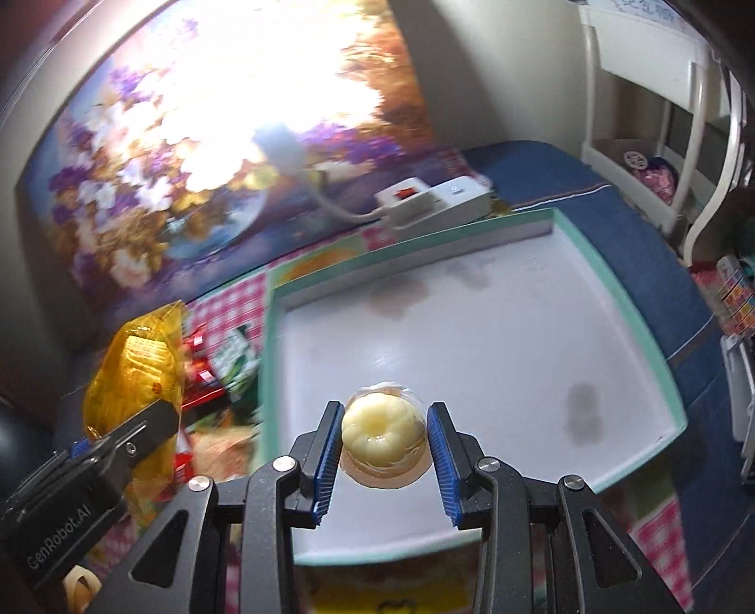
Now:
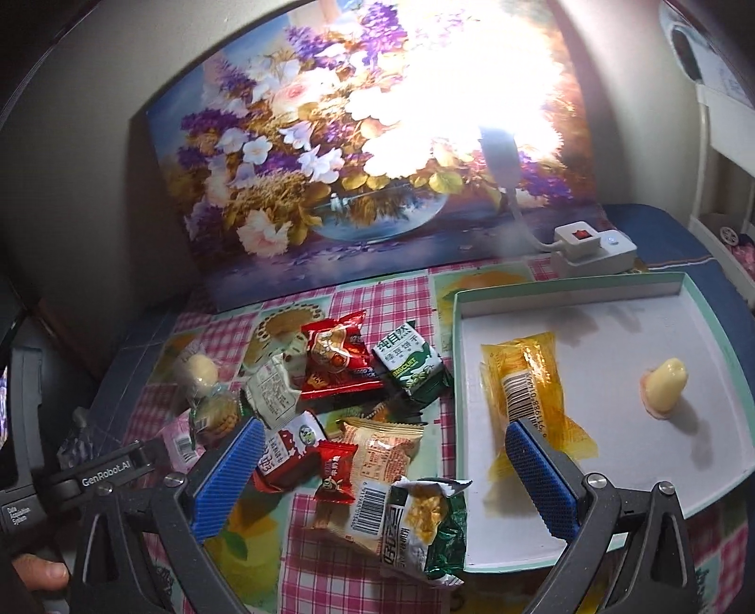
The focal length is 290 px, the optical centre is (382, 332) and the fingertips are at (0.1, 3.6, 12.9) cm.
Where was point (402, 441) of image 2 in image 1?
[231, 444]
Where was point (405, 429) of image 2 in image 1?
[237, 432]
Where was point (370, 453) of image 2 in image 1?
[206, 459]
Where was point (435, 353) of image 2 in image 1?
[254, 355]
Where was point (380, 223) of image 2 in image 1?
[214, 233]
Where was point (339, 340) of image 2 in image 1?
[186, 358]
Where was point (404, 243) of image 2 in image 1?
[240, 245]
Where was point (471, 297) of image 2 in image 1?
[289, 289]
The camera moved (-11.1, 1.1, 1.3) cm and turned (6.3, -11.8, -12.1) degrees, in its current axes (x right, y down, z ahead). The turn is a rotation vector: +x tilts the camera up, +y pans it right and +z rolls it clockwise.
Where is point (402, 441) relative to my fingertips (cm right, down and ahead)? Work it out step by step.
Match in image 1: (231, 444)
Lens distortion: too large to triangulate
Depth by eye ~ 19.7 cm
Right of the camera ~ 1.4 cm
Down from the camera ~ 7.8 cm
From the fingertips = (right, down, depth) - fingertips = (1.4, 7.8, 19.7) - (0.1, 3.6, 12.9) = (1.3, 4.2, 6.8) cm
Is that point where the fingertips would close? no
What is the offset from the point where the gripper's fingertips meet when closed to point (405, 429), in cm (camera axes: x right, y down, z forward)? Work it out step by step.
Match in image 1: (237, 432)
Lens distortion: too large to triangulate
Depth by eye ~ 21.0 cm
Right of the camera ~ 1.7 cm
Down from the camera ~ 7.3 cm
From the fingertips = (right, down, depth) - fingertips = (1.7, 7.3, 21.0) - (0.1, 3.6, 12.9) = (1.6, 3.7, 8.1) cm
Is that point where the fingertips would close? no
